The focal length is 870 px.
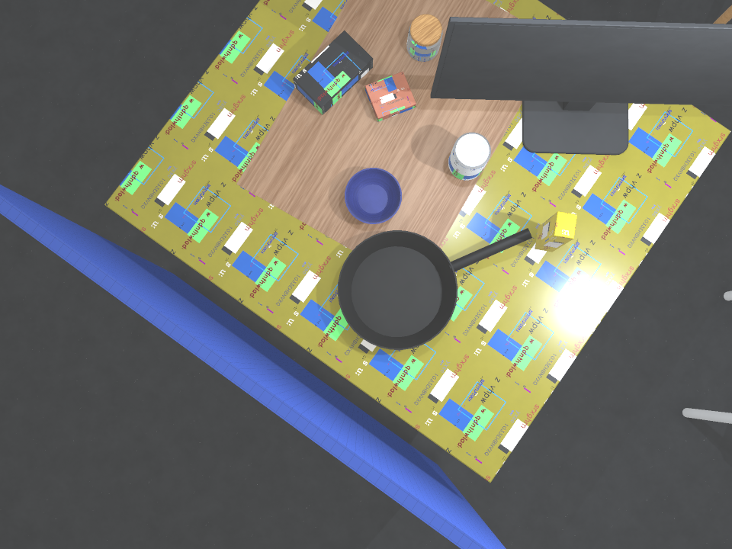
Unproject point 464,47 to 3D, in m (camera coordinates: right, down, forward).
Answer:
(0.164, -0.378, 1.455)

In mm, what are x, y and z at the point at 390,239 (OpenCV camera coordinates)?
(49, -72, 1771)

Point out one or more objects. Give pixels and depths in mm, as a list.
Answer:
- jar (424,37): 1743 mm
- bowl (373,195): 1803 mm

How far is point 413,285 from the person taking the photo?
178.3cm

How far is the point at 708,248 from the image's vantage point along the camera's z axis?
2.695 metres

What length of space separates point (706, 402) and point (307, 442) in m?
1.211

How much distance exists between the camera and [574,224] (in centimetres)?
161.7

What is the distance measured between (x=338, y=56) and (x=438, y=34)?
0.207 meters

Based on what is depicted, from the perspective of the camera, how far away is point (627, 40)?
1.408 metres

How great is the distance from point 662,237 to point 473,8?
1.181 meters

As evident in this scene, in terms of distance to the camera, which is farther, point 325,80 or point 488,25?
point 325,80

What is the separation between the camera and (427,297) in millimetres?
1780

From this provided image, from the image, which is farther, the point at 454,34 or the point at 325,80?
the point at 325,80

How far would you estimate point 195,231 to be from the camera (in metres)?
1.797

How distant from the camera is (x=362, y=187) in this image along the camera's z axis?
1803mm

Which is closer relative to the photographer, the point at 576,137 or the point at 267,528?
the point at 576,137

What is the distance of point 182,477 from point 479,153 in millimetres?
1456

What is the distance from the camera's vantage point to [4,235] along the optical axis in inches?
105.79
